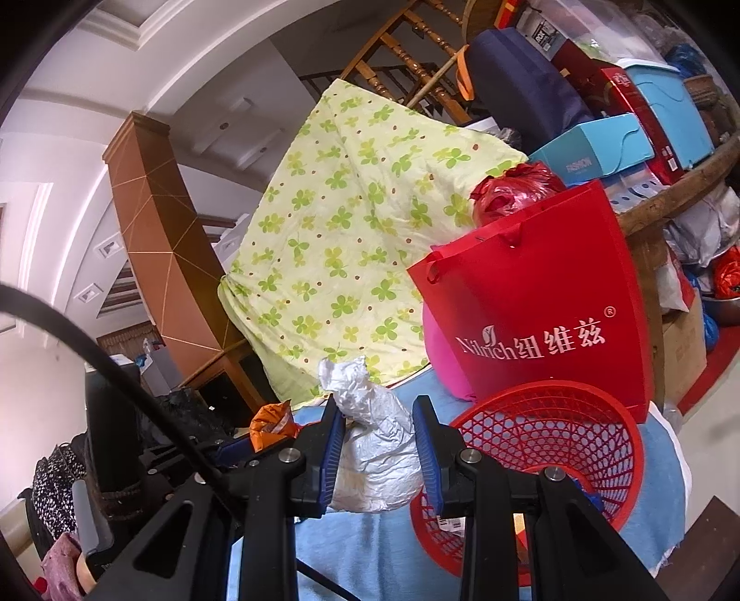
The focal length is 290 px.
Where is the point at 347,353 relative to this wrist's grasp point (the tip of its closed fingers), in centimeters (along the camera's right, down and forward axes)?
(-11.5, 7.8, 104.8)

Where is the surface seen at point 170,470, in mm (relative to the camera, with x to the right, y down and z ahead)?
(-137, 97, 135)

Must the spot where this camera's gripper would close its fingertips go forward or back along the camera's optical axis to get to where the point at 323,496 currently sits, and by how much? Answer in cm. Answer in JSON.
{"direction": "back", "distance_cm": 6.1}

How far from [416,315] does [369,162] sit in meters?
0.628

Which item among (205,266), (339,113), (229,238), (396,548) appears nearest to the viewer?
(396,548)

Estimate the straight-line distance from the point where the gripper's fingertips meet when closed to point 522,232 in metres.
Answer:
0.240

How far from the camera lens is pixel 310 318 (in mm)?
1260

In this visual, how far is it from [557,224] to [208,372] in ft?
4.772

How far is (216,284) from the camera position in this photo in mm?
1361

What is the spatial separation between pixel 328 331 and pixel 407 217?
2.023ft

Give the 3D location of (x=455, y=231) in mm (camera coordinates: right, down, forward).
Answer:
(223, -260, 734)

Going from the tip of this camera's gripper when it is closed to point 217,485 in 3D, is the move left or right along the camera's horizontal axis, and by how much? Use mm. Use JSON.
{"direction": "left", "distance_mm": 42}

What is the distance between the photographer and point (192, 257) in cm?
125.1

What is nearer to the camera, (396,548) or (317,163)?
(396,548)

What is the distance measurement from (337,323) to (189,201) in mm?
1271

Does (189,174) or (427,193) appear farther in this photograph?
(189,174)

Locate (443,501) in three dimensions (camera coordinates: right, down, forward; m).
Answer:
(0.018, 0.047, 0.064)

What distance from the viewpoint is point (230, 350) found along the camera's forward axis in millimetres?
1230

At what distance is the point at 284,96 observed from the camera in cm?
215.4

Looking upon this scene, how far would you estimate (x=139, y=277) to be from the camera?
117.4 cm

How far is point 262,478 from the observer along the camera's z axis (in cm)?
6.5

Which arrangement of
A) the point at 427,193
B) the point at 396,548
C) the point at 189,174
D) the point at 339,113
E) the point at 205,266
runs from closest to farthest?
the point at 396,548 → the point at 427,193 → the point at 339,113 → the point at 205,266 → the point at 189,174

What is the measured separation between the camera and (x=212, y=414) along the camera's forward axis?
113.6cm

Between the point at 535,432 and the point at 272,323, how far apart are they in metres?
1.207

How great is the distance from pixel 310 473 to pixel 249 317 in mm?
1342

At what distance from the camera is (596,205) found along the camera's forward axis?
0.194m
